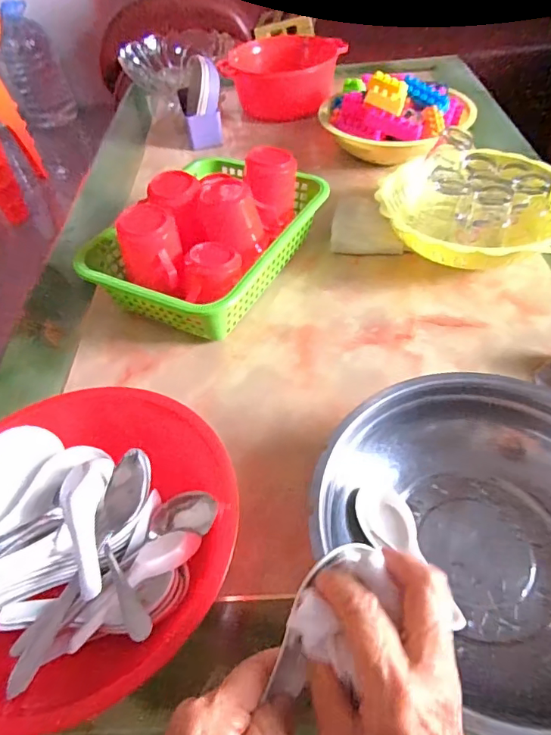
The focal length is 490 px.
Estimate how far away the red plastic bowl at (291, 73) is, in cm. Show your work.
Edge pixels: (217, 66), (336, 66)
True size parallel to the image plane ≈ 23.9 cm
Apparent size = 336 - 217 = 119 px
Distance = focal length * true size / apparent size = 490 * 23.9 / 119 = 98.4 cm
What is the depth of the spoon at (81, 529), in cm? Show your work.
Edge pixels: (100, 457), (85, 602)
True size parallel to the image plane ≈ 11.2 cm
Apparent size = sqrt((100 - 85)^2 + (602 - 457)^2) = 146 px
Distance = focal length * true size / apparent size = 490 * 11.2 / 146 = 37.6 cm
